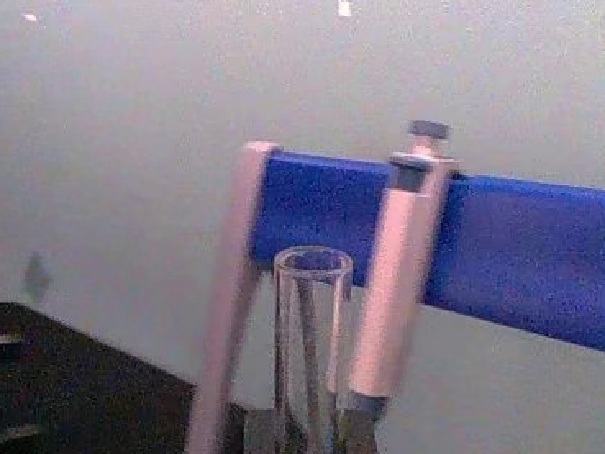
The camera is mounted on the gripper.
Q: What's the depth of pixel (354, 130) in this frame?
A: Somewhere near 48.6 cm.
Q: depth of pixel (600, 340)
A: 27.9 cm from the camera.
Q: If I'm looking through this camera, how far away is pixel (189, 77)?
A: Looks like 58.5 cm.
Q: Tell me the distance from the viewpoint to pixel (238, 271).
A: Somewhere near 39.8 cm.
